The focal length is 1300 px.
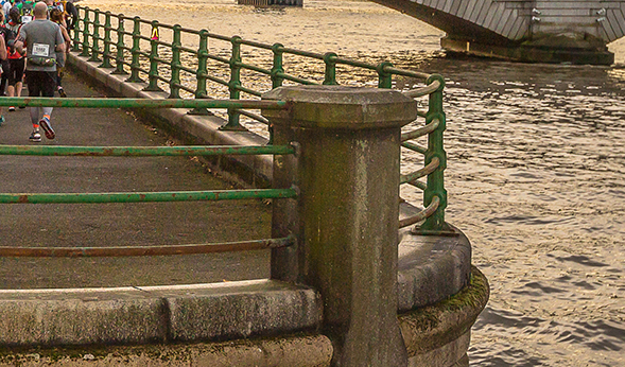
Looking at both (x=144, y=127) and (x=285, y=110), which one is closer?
(x=285, y=110)

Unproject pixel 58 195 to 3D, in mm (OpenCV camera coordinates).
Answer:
(-1069, 51, 5480)

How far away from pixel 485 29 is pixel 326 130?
49.0 m

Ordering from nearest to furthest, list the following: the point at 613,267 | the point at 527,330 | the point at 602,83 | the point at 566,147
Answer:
the point at 527,330 → the point at 613,267 → the point at 566,147 → the point at 602,83

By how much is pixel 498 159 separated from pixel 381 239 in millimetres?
19895

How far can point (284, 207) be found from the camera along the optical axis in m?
6.24

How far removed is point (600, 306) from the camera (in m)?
15.1

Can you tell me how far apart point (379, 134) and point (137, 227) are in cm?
324

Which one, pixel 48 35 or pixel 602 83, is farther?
pixel 602 83

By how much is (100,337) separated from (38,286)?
132cm

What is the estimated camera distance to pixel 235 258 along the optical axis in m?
7.89

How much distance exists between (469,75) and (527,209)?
83.4 feet

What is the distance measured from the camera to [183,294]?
588 centimetres

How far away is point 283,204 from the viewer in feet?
20.5

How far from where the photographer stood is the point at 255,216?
9355mm

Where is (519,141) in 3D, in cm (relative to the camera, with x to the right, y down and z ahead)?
(453, -92, 2845)

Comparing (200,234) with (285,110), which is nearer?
(285,110)

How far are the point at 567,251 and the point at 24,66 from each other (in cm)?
771

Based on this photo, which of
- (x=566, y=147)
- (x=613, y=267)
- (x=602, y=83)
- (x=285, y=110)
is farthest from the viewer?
(x=602, y=83)

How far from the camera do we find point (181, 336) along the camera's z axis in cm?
576

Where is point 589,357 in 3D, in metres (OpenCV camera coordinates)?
(2.80, 1.76, 13.26)

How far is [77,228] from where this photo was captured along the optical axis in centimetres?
884

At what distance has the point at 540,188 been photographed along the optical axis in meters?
22.7
